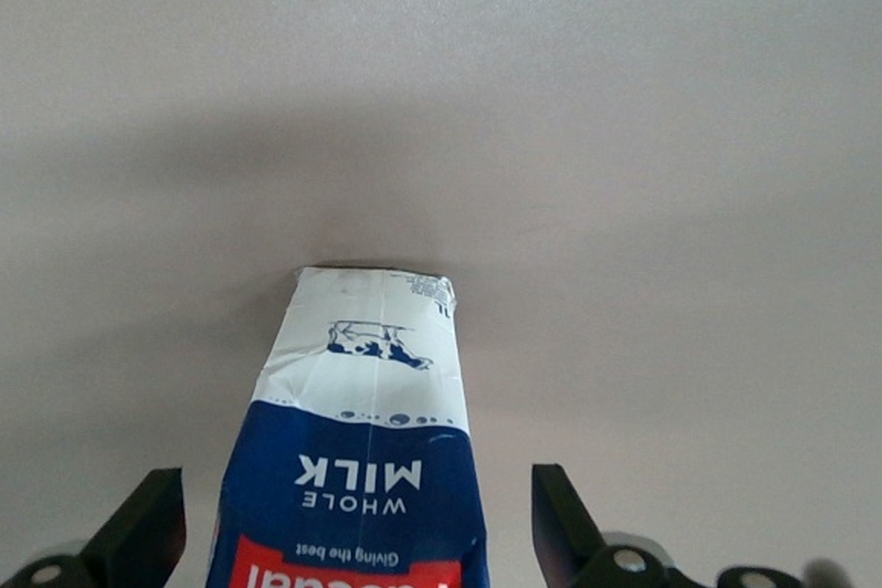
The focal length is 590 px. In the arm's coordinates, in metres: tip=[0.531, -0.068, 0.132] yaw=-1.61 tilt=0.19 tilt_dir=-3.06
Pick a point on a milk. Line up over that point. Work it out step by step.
Milk: at (363, 458)
Where the gripper would land: (359, 453)
Gap right in the picture: about 0.001 m
Gap up in the picture: about -0.002 m
Picture right, in the arm's axes = (cos(yaw), sin(yaw)) = (cos(-1.61), sin(-1.61)) = (-0.039, -0.999)
Picture up, in the arm's axes = (-sin(yaw), cos(yaw)) = (0.999, -0.039)
Move = gap right * picture right + gap up * picture up = 0.001 * (-0.039, -0.999) + (-0.002) * (0.999, -0.039) = (-0.002, -0.001) m
Goal = tip + move = (0.531, -0.068) + (-0.002, -0.001) = (0.529, -0.069) m
Distance to move = sqrt((-0.002)^2 + (-0.001)^2) = 0.002 m
Already lined up (within 0.02 m)? 0.002 < 0.02, so yes
